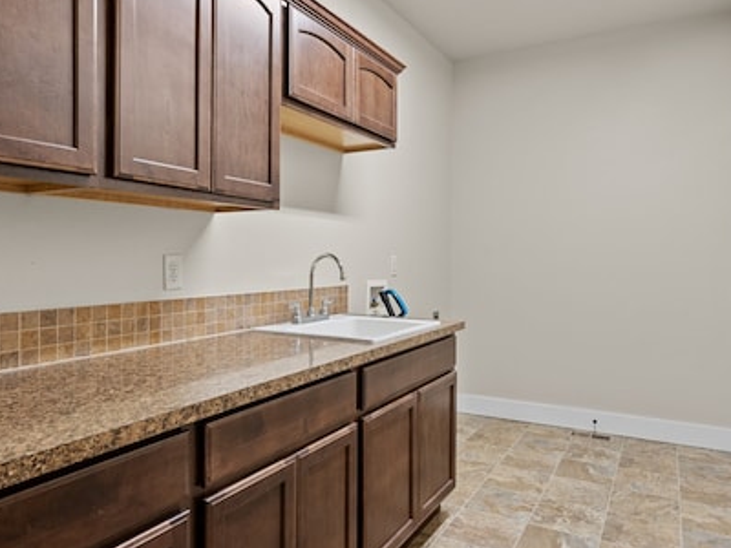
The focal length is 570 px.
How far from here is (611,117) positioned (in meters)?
3.81

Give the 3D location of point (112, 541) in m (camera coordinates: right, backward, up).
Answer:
(-0.47, -1.07, -0.49)

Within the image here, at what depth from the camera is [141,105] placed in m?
1.51

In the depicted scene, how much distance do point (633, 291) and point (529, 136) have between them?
1.31 metres

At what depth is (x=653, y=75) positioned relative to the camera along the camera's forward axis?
367 centimetres

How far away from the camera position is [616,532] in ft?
8.24

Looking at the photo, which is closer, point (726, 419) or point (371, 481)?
point (371, 481)

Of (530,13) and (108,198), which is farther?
(530,13)

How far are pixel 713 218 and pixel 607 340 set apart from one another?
1.03 m

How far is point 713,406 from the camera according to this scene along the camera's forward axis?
3.60 m

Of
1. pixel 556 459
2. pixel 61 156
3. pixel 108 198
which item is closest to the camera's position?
pixel 61 156

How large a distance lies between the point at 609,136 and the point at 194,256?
9.81 ft

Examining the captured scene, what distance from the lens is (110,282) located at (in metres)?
1.80

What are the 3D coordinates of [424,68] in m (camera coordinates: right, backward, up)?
(0.42, -3.93, 1.45)

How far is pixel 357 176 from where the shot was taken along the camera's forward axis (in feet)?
10.4

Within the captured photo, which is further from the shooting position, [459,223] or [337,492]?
[459,223]

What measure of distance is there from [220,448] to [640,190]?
3.40 m

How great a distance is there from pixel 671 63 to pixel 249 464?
144 inches

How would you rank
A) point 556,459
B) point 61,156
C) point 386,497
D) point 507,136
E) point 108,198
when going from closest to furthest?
point 61,156 → point 108,198 → point 386,497 → point 556,459 → point 507,136

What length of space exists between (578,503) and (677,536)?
44 centimetres

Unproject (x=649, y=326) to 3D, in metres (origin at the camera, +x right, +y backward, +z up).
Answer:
(1.88, -3.76, -0.34)

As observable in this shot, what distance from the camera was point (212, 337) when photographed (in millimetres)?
2167

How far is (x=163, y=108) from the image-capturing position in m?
1.58
